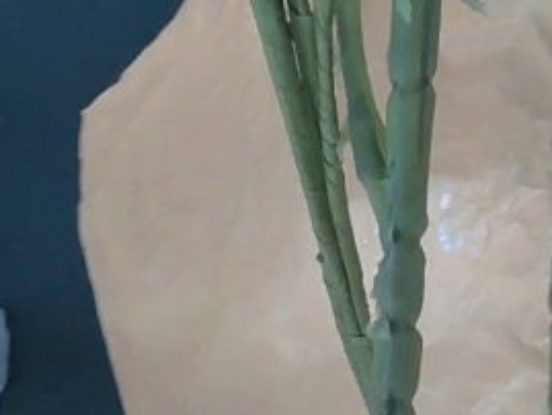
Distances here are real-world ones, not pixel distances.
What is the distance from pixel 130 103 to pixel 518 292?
0.270 metres

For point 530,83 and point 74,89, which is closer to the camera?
point 530,83

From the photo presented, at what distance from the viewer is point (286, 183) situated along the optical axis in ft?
1.060

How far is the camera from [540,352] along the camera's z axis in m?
0.252

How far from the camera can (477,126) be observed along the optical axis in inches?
10.82

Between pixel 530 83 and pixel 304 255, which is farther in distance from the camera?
pixel 304 255

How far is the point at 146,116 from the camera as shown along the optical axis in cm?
44.4

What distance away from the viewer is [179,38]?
0.441 meters

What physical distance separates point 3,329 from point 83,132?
14.2cm

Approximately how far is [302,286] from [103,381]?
170 millimetres

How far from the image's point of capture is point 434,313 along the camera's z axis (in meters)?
0.283

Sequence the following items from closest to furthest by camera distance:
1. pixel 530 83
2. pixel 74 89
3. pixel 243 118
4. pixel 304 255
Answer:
1. pixel 530 83
2. pixel 304 255
3. pixel 243 118
4. pixel 74 89

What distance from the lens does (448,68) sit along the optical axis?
0.962ft

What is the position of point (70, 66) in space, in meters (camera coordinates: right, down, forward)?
(-0.129, -0.089, 0.535)

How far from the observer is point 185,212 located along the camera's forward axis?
388 millimetres

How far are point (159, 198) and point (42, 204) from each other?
0.148 metres

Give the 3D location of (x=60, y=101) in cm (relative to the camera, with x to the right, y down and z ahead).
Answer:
(-13.6, -6.7, 53.6)

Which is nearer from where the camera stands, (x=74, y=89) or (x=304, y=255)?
(x=304, y=255)

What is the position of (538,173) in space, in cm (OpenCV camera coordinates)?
(8.5, -1.1, 25.5)

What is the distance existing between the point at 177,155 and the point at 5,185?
21.4 cm

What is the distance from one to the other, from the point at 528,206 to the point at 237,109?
0.509 feet

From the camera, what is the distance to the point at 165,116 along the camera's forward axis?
16.88 inches

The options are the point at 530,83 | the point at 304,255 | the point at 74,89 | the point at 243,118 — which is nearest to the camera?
the point at 530,83
